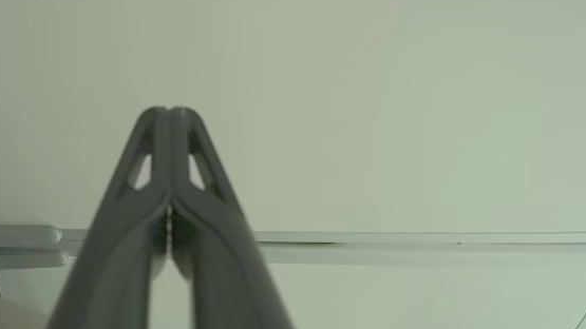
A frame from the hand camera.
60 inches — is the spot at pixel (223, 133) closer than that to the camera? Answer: yes
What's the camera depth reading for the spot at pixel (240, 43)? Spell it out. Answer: twenty-six inches
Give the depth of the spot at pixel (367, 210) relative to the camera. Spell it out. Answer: thirty-four inches
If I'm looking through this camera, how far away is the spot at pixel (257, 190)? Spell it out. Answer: thirty-three inches
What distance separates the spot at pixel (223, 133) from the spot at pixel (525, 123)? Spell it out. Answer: sixteen inches
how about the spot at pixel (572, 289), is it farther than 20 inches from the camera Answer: yes
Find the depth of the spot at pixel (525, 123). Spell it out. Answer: thirty inches
